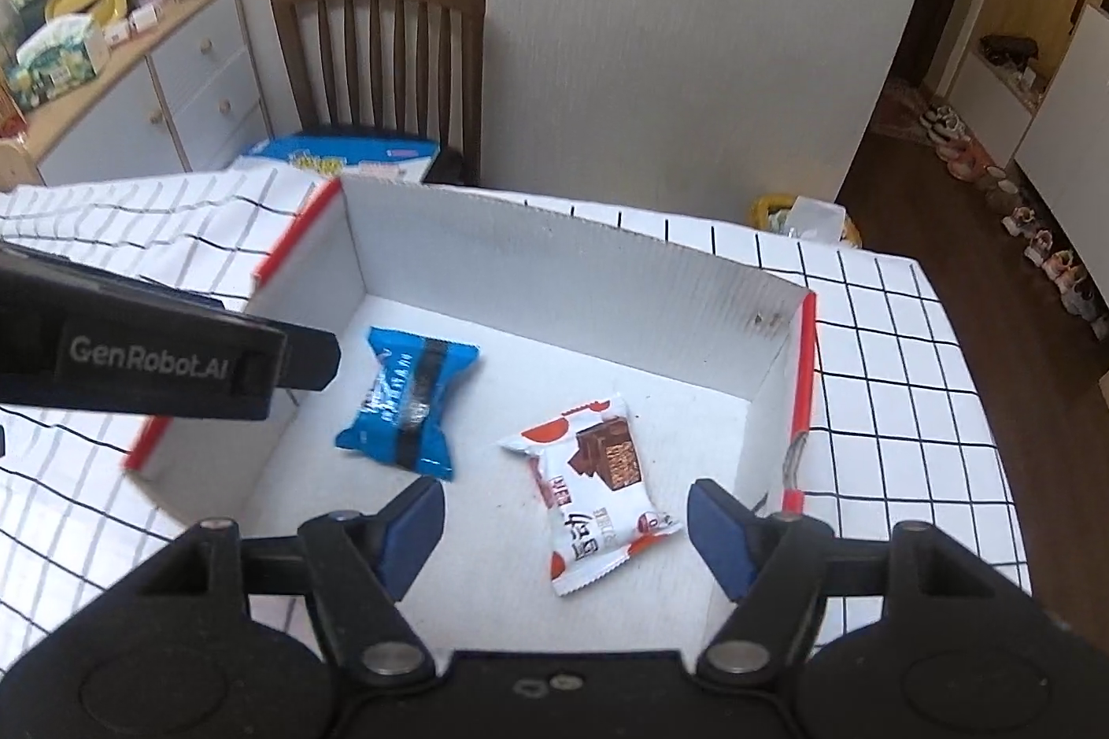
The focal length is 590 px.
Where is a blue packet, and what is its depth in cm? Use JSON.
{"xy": [394, 429], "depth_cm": 30.5}
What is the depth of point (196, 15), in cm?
73.5
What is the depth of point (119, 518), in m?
0.28
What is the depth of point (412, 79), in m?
0.99
